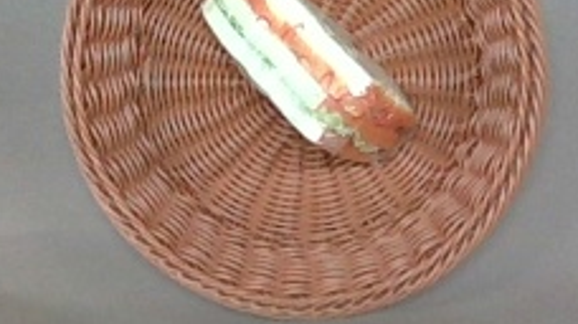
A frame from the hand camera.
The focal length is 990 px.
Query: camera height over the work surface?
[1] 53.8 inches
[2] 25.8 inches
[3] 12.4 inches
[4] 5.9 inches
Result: 2
